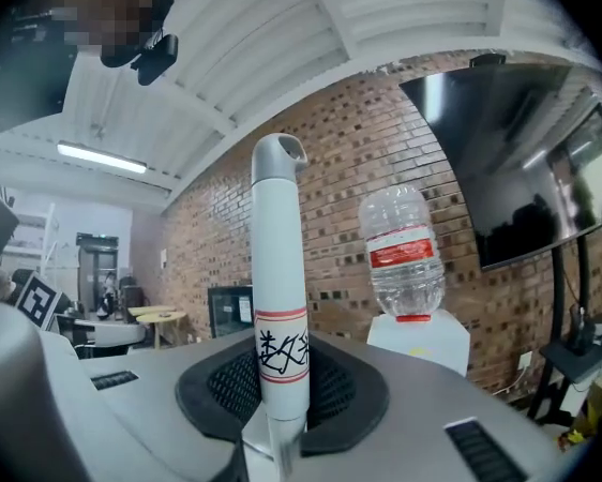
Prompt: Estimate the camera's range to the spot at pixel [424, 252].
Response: 440 mm.

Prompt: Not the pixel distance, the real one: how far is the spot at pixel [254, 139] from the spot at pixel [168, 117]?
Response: 1282 mm.

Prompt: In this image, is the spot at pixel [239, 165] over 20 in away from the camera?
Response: Yes.

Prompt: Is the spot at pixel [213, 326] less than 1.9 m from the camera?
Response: Yes.

